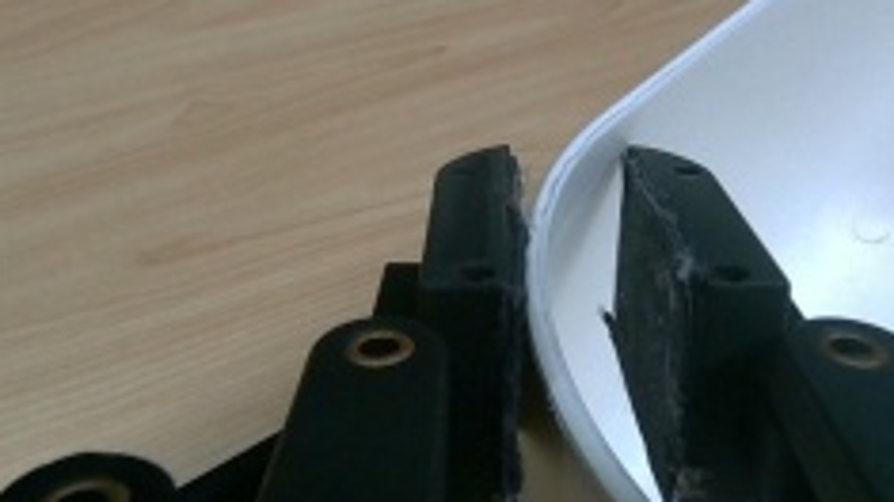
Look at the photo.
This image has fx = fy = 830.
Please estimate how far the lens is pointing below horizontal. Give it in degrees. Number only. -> 50
